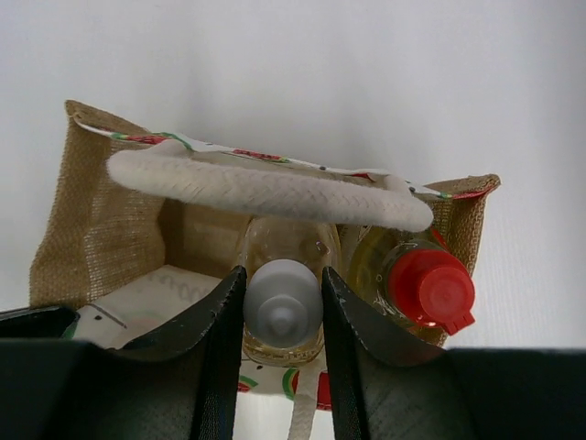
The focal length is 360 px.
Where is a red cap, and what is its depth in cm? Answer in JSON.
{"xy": [430, 283], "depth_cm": 12.8}
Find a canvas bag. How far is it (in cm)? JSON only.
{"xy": [111, 234], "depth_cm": 22.4}
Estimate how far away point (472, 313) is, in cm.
33.3
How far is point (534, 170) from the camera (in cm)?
33.5
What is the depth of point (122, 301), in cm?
22.3
